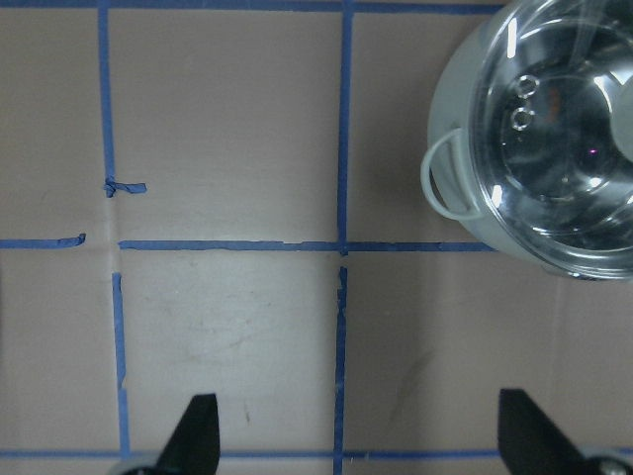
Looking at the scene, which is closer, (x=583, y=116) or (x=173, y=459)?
(x=173, y=459)

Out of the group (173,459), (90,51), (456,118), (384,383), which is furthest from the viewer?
(384,383)

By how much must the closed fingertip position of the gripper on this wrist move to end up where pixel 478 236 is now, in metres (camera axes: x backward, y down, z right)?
(-0.261, -0.059, 0.133)

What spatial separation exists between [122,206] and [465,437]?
0.45 m

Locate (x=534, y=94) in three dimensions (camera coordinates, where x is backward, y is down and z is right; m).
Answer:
(-0.417, -0.130, 0.195)

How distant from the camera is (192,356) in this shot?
19.63 inches

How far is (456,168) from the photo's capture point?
0.36 m

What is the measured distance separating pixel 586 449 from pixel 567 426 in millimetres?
39

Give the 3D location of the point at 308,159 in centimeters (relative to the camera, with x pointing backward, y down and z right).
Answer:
(-46.8, -7.9, -1.3)

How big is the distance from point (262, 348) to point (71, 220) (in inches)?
9.48

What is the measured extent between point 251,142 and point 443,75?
0.20 meters

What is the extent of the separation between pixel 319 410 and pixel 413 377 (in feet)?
0.36

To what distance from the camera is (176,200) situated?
18.61 inches

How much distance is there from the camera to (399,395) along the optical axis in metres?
0.51

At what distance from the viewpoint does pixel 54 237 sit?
476 millimetres

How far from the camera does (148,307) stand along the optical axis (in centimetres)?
49.0

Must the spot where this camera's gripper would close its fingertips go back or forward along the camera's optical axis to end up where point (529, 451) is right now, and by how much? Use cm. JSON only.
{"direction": "back", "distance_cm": 3.7}

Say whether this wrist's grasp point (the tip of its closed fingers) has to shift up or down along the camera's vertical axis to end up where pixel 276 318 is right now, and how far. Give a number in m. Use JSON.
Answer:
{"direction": "down", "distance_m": 0.029}

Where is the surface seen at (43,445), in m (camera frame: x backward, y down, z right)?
(-0.511, 0.235, -0.312)

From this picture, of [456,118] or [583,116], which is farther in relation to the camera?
[583,116]

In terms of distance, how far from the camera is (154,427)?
510 mm

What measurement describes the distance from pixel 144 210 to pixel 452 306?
34.1 cm

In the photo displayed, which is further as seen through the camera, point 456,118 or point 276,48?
point 276,48

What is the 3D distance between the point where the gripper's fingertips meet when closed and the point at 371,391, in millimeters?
368

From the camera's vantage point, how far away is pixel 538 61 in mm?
406

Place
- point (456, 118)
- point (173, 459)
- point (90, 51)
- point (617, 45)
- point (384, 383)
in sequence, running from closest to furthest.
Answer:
point (173, 459)
point (456, 118)
point (617, 45)
point (90, 51)
point (384, 383)

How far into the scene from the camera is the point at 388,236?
1.580 ft
